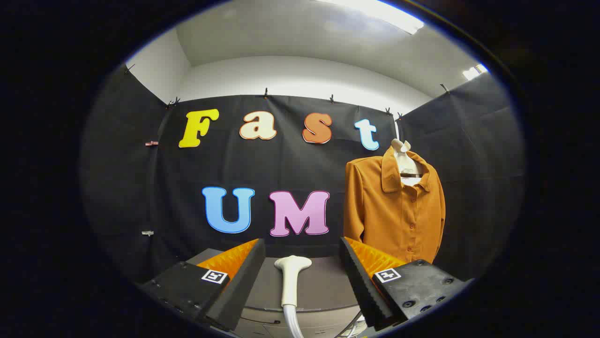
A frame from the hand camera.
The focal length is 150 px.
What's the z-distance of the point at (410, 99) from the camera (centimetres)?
Approximately 137.8 centimetres.

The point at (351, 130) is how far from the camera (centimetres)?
104.6 centimetres, roughly.

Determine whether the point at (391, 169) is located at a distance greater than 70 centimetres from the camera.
no

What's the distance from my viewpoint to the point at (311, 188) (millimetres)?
Roughly 911 millimetres.

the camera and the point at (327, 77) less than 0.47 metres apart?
no

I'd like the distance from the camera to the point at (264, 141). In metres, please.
Approximately 0.911 metres.

